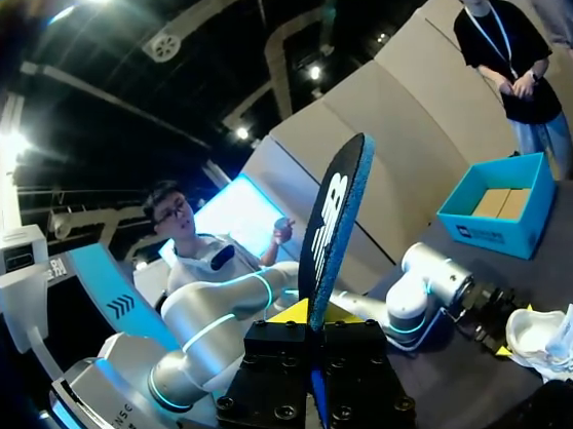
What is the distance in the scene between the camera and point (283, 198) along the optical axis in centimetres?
199.6

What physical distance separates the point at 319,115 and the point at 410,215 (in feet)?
4.261

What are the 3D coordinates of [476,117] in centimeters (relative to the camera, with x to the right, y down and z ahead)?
(185.5, -102.0, 136.7)

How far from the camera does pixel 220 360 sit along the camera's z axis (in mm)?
284

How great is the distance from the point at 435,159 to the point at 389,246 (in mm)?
1061

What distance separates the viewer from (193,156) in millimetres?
4867

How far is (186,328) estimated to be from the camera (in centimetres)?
30.7

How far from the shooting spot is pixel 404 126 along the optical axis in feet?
5.966

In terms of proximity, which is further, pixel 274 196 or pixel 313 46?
pixel 313 46

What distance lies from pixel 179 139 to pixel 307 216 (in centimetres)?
382.7

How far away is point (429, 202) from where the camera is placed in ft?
5.985

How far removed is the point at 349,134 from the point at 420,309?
6.031 feet

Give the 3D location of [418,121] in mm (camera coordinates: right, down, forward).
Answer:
(1332, -992, 1792)

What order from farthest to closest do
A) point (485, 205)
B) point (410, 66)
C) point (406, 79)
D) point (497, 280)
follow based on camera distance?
point (406, 79) > point (410, 66) > point (485, 205) > point (497, 280)

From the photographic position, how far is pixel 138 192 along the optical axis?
14.881 feet

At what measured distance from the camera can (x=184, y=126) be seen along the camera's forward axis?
4.011m

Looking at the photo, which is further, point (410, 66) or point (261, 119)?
point (261, 119)

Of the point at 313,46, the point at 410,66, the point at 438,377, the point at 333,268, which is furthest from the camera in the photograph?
the point at 313,46

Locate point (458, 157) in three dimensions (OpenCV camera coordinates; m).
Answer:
(1.865, -0.661, 1.770)

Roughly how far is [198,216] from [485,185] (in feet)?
6.355

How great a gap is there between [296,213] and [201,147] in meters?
3.886

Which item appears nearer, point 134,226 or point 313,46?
point 313,46

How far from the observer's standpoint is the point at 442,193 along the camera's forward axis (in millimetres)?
1805
